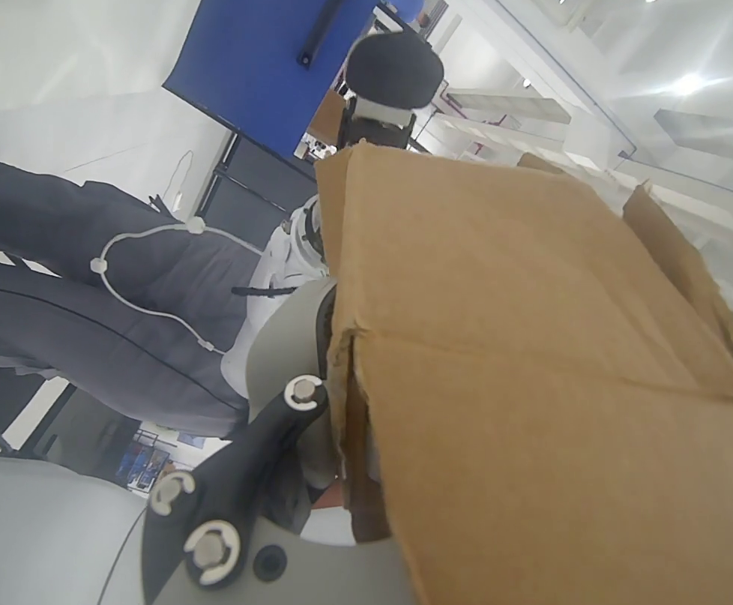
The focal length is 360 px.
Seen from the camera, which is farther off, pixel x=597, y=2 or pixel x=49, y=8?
Pixel x=597, y=2
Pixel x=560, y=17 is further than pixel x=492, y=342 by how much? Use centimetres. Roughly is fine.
Around 460 cm
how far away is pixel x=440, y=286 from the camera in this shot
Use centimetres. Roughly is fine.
Around 8 cm
